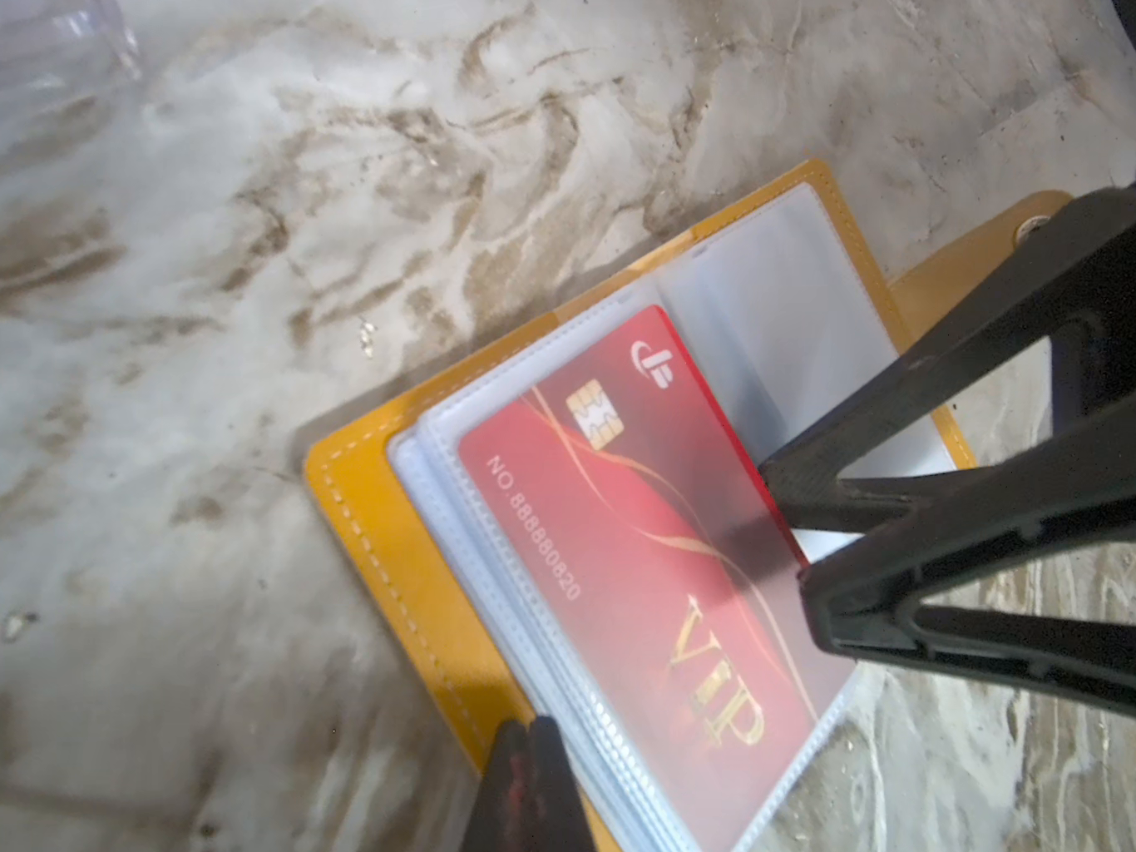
Tip to tip, the red credit card measures about 8 cm.
